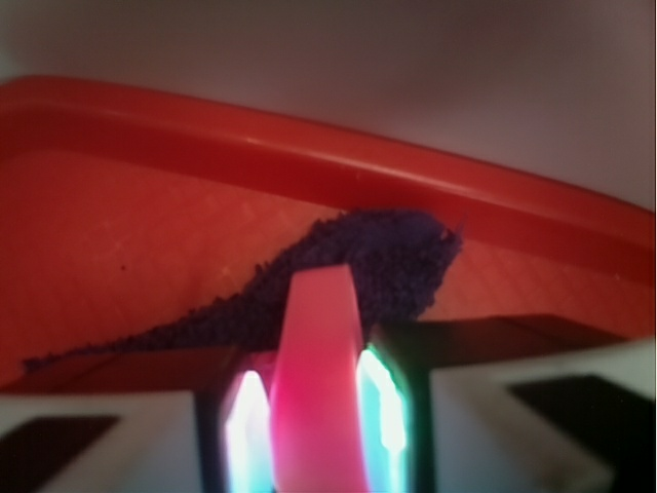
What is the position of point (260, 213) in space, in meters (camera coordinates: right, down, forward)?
(-0.017, -0.013, 0.111)

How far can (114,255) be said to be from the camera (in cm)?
10.7

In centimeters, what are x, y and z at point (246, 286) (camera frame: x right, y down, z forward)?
(-2.0, 1.1, 10.5)

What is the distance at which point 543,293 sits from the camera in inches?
4.19

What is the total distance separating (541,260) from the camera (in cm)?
11.0

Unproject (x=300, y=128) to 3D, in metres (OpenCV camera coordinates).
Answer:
(-0.004, -0.039, 0.106)

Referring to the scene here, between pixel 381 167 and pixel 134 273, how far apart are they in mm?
84

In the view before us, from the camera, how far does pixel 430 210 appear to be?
10.7cm

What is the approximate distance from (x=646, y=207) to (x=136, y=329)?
0.174 metres

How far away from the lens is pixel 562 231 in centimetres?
10.4

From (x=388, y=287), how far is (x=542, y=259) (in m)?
0.055

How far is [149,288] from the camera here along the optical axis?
0.105 m

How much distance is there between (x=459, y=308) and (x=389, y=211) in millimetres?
38

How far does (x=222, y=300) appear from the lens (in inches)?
4.08

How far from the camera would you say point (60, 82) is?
107 millimetres

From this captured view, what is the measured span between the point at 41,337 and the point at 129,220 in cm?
4.7

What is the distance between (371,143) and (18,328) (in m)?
0.128

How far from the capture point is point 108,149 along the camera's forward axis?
111 millimetres
